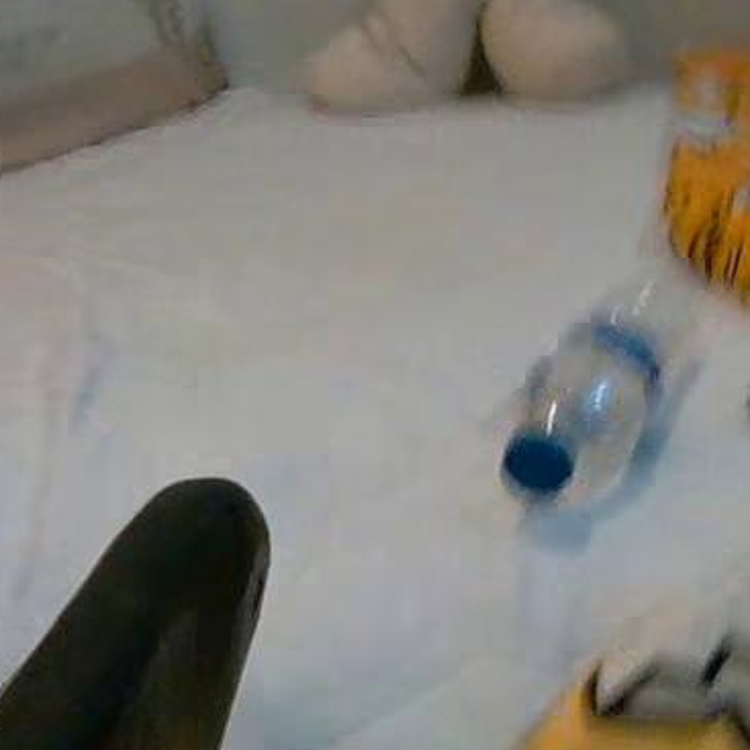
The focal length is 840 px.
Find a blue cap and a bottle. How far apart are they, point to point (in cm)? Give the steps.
Blue cap: at (538, 460), depth ≈ 35.7 cm
Bottle: at (603, 399), depth ≈ 40.0 cm
Difference in the image plane ≈ 4.7 cm
Depth difference = 40.0 - 35.7 = 4.3 cm
Total distance = √(difference in the image plane² + depth difference²) = √(4.7² + 4.3²) = 6.4 cm
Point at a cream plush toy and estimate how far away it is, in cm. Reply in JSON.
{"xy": [403, 27], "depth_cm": 118.8}
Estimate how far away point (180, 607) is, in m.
0.075
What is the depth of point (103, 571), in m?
0.081
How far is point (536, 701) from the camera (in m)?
0.316
